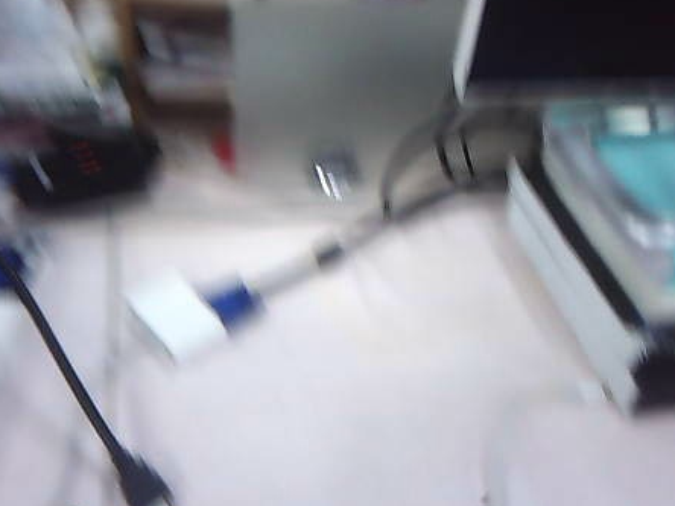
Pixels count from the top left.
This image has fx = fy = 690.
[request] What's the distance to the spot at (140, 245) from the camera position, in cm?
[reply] 52.2 cm
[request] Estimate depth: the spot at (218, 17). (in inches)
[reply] 22.1 in
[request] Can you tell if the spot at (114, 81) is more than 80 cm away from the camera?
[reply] No
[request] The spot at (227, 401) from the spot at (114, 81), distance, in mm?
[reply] 297 mm
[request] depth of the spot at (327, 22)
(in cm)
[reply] 51.3 cm
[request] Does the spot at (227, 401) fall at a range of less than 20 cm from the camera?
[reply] No
